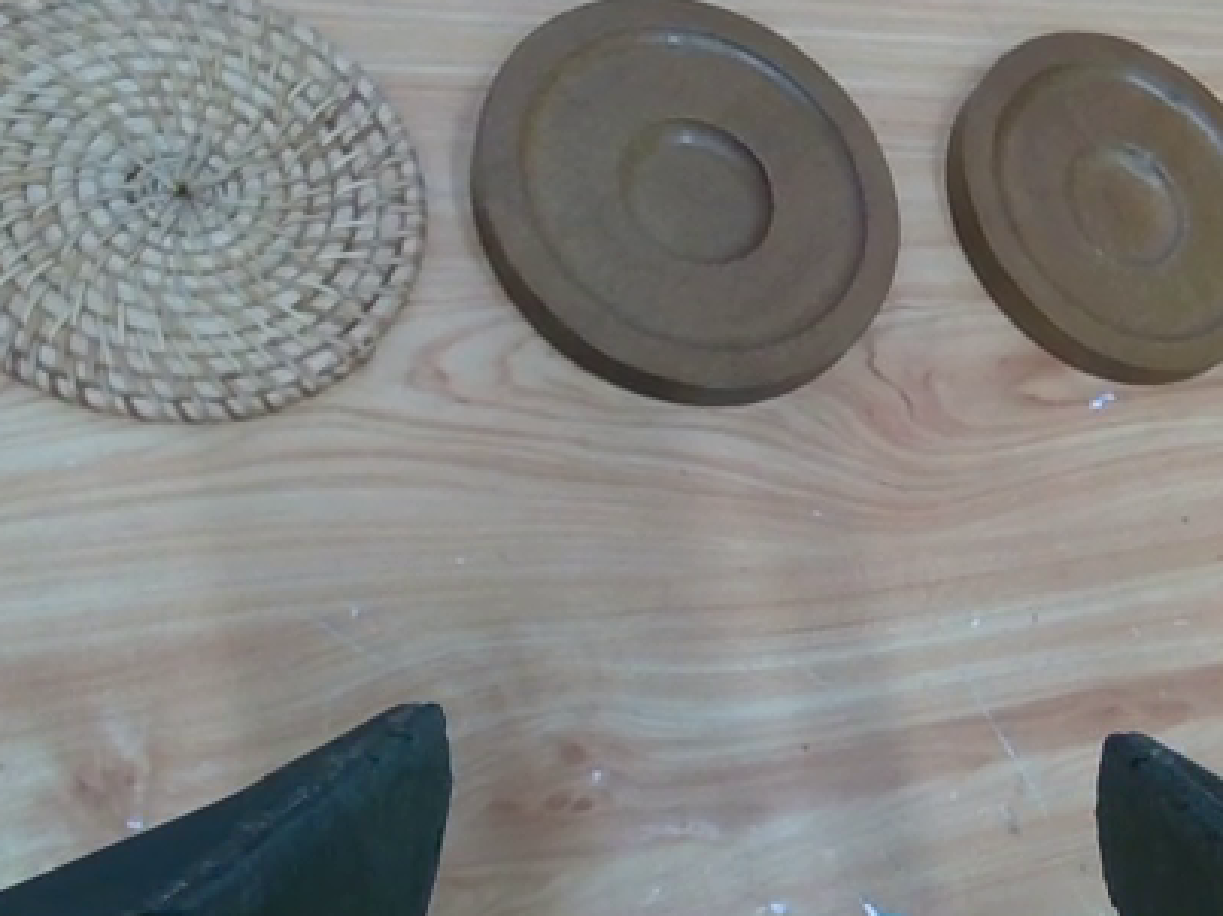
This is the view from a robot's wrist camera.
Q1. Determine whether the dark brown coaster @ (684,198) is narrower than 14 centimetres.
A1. Yep.

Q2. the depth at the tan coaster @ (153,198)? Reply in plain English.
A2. Approximately 25.7 centimetres.

